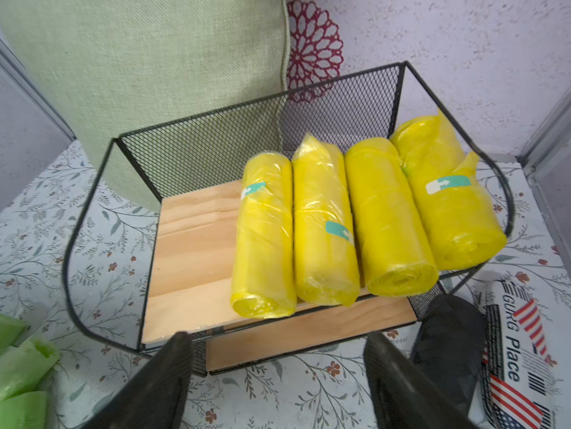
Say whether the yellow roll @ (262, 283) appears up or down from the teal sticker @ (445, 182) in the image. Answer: down
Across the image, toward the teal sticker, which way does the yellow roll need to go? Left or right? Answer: right
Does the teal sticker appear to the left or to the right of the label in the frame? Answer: right
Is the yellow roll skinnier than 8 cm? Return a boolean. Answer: True
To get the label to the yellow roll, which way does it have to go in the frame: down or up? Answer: down
